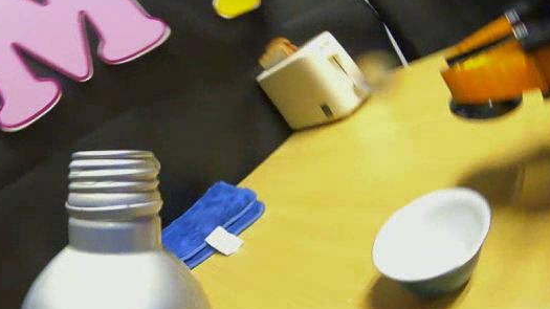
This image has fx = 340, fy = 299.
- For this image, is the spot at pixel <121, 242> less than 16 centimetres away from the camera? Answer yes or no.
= Yes.
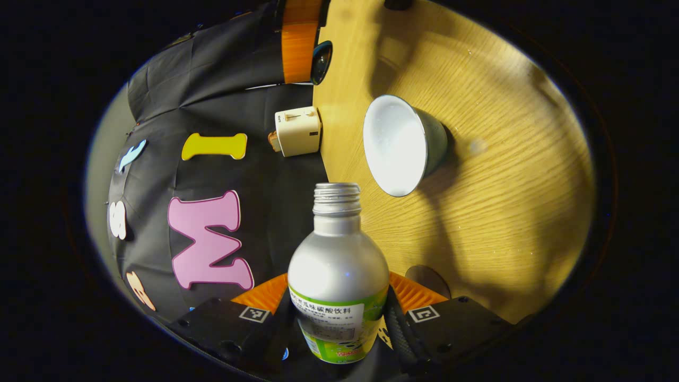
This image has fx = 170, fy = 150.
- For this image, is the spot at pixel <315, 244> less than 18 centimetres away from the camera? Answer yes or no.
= Yes.
